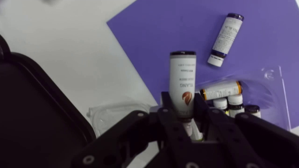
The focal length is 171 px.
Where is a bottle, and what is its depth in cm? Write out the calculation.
Position in the image: (182, 80)
Edge pixels: (181, 117), (183, 51)
Size in the image = sqrt((183 - 181)^2 + (117 - 51)^2) = 66 px
Physical size ≈ 5.8 cm
Depth = focal length * physical size / size in the image = 171 * 5.8 / 66 = 15.0 cm
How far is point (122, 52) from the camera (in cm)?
30.5
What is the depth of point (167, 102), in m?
0.144
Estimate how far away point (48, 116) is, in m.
0.313
